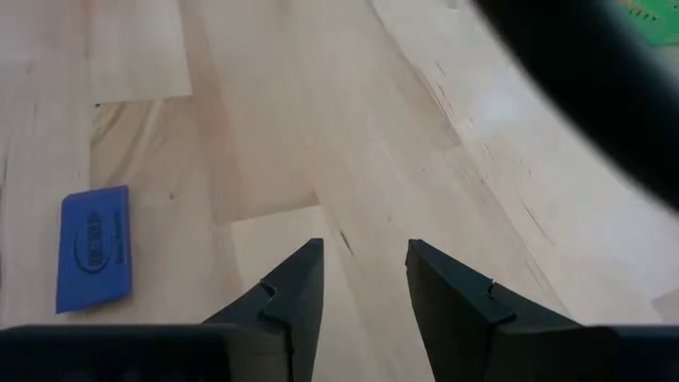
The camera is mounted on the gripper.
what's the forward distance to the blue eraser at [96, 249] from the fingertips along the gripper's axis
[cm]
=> About 1.2 centimeters
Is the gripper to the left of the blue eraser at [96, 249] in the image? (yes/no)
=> No
